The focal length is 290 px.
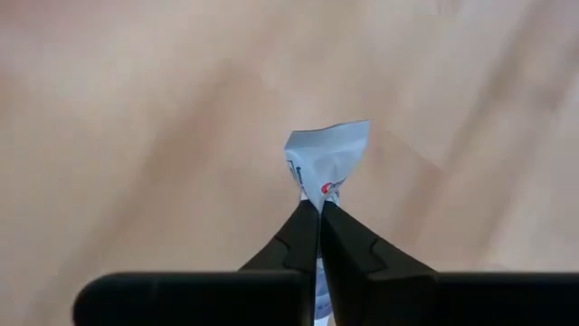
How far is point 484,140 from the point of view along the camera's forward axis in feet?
0.580

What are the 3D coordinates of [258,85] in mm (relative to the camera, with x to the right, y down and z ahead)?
(-18, -43, 155)

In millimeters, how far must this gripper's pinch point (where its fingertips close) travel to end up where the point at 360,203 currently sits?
58

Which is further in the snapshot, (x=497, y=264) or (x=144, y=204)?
(x=497, y=264)

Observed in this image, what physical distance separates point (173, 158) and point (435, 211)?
14.7 cm

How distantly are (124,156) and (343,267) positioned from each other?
0.397ft

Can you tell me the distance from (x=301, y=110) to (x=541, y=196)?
16.0 centimetres

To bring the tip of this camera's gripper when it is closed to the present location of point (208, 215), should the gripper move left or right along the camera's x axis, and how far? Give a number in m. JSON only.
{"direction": "left", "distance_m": 0.052}

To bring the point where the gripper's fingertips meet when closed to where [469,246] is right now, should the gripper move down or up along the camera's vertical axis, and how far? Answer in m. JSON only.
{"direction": "down", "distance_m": 0.028}

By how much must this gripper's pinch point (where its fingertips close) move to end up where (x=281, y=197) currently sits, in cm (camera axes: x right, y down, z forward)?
(-1.5, -0.3, 4.4)

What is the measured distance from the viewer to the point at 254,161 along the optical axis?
0.499ft

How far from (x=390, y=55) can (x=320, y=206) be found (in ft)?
0.380

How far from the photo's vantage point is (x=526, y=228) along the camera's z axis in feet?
0.583

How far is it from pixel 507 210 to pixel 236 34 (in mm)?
188

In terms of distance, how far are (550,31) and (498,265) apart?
0.515 feet

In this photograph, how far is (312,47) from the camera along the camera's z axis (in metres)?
0.162

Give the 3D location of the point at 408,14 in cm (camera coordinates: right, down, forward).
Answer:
(7.0, -9.1, 17.4)

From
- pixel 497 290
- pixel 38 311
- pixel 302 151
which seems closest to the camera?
pixel 497 290

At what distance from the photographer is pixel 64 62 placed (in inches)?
5.51

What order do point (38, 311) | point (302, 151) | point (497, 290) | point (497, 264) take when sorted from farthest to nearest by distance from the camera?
point (497, 264) > point (38, 311) > point (302, 151) > point (497, 290)

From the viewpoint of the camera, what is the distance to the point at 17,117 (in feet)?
0.442

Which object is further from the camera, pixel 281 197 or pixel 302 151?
pixel 281 197

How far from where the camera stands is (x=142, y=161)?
0.469ft

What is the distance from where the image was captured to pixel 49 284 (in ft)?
0.433

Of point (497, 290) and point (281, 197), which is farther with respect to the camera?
point (281, 197)

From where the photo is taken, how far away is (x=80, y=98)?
0.459 feet

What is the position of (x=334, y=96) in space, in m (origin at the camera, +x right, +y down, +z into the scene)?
(0.023, -0.039, 0.162)
